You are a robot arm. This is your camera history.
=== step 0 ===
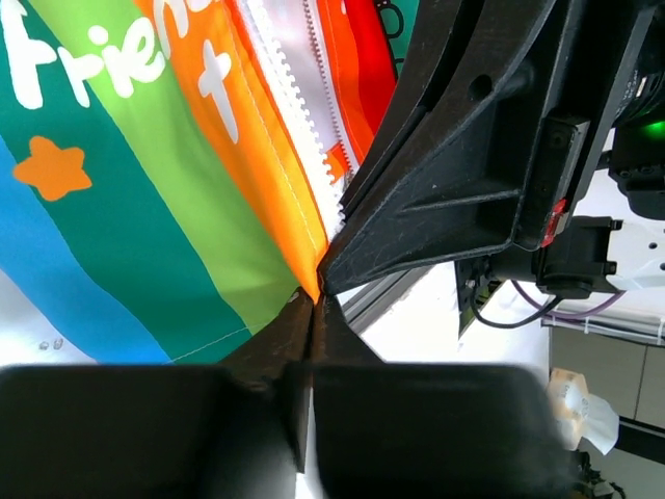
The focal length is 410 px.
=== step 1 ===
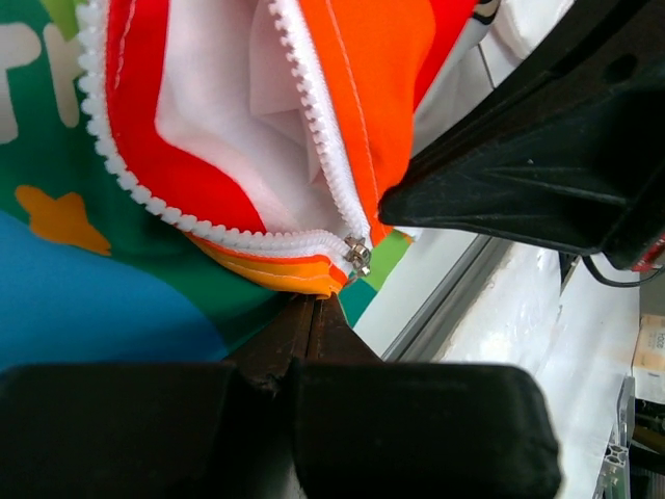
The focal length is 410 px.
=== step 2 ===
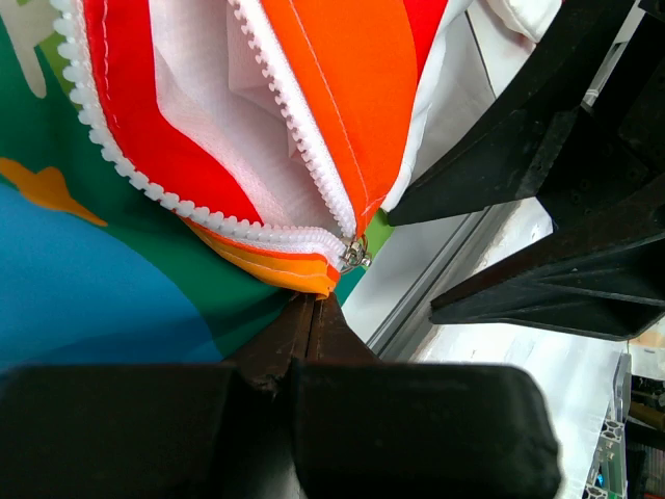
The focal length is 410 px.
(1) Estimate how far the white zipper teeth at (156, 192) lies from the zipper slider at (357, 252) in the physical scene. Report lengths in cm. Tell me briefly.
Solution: About 6.8 centimeters.
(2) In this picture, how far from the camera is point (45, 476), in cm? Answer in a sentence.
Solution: It's roughly 2.9 centimeters from the lens.
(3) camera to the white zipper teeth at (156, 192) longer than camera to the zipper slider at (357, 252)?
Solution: nope
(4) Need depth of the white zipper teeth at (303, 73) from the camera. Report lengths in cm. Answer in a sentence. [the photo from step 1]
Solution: I'd say 9.7 centimeters.
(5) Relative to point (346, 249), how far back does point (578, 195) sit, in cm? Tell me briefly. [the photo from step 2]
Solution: 4.4 centimeters.
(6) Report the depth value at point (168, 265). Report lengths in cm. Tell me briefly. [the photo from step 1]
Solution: Roughly 11.5 centimeters.
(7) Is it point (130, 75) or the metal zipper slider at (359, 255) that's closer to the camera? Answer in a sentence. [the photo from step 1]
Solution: That would be point (130, 75).
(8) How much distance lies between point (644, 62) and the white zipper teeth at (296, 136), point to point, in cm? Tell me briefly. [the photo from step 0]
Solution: roughly 14.3 centimeters
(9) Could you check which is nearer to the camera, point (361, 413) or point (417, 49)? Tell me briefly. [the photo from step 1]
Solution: Point (361, 413), it seems.
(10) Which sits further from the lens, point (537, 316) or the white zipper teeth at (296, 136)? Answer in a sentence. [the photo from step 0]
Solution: Point (537, 316) is farther.
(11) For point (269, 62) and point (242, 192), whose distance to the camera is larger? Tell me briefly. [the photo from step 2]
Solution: Point (242, 192), by depth.
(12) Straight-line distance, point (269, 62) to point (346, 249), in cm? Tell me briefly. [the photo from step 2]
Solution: Just about 6.1 centimeters.
